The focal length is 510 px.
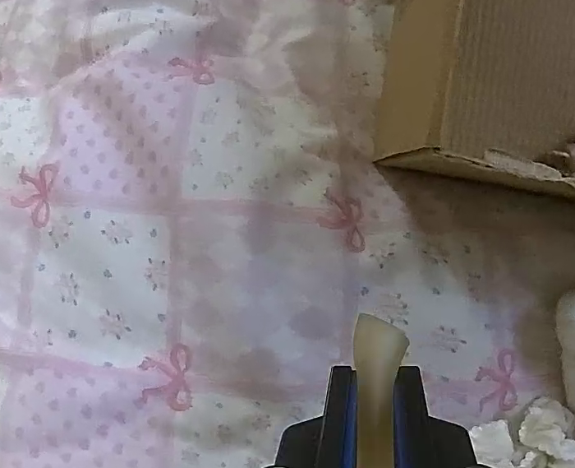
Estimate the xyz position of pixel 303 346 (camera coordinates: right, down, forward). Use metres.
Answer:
(0.005, 0.040, 0.180)

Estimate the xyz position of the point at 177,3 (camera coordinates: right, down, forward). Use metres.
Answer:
(-0.056, -0.109, 0.221)

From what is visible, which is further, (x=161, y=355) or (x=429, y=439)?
(x=161, y=355)

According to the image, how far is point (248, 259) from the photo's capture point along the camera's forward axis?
0.184 m

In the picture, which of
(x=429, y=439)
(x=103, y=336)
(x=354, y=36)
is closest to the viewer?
(x=429, y=439)

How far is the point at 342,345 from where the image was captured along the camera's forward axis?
0.180 metres

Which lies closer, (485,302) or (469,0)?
(485,302)

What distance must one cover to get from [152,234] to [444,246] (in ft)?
0.373

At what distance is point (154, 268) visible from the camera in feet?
0.611

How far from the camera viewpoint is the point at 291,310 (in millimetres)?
181

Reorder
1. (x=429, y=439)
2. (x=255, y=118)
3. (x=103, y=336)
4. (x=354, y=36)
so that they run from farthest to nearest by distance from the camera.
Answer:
(x=354, y=36) > (x=255, y=118) > (x=103, y=336) > (x=429, y=439)

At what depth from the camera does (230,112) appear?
7.80 inches

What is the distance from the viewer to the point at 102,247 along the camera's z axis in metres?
0.187

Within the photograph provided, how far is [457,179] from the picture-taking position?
20.3cm

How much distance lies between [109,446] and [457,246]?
0.153 m

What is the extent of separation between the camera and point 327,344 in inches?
7.09

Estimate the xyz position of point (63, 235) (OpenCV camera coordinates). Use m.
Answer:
(-0.089, 0.000, 0.187)

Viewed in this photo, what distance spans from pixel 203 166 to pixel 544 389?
0.164 metres

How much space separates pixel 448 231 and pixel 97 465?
16.1cm

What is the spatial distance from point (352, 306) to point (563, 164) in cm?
12.2

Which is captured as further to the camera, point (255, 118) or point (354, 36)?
point (354, 36)

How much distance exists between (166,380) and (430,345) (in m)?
0.099

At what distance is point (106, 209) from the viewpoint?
0.190 m
